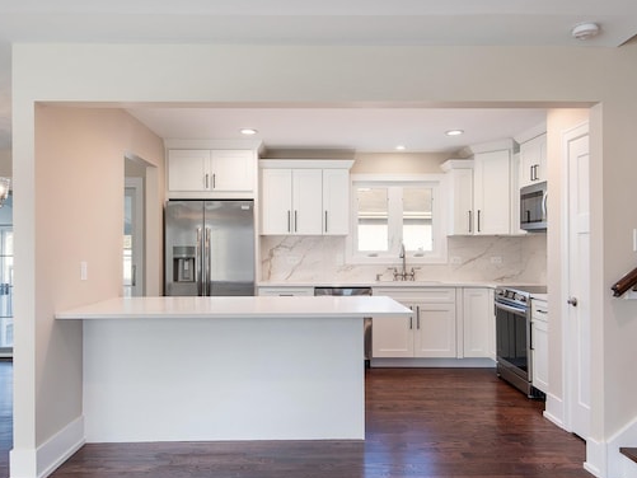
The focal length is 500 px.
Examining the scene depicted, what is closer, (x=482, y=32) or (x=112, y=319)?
(x=482, y=32)

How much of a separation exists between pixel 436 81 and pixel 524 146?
2.26m

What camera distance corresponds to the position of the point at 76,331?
307cm

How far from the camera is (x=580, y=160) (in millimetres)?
3213

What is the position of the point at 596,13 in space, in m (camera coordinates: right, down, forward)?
(1.32, -1.07, 2.38)

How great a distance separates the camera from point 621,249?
268cm

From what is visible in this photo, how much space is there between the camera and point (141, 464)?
284 cm

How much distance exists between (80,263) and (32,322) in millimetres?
571

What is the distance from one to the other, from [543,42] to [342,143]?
261 centimetres

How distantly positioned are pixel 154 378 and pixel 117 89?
1.78 m

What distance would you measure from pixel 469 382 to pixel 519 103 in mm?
2710

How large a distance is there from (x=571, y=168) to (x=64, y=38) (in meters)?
3.16

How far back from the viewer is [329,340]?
320cm

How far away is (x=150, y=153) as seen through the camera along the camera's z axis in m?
4.44

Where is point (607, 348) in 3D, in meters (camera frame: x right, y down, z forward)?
(1.54, 0.59, 2.66)

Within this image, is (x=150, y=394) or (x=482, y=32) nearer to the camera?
(x=482, y=32)

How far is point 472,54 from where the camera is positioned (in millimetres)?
2721

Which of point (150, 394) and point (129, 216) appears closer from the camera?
point (150, 394)

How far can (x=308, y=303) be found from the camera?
3.19m

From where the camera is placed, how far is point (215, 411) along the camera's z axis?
10.4 feet

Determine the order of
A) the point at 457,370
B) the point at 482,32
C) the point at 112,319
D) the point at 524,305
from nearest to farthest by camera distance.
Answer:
the point at 482,32 < the point at 112,319 < the point at 524,305 < the point at 457,370

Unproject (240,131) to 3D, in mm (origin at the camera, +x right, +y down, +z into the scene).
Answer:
(-714, -987, 4554)

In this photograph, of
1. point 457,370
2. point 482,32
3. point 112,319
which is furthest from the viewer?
point 457,370
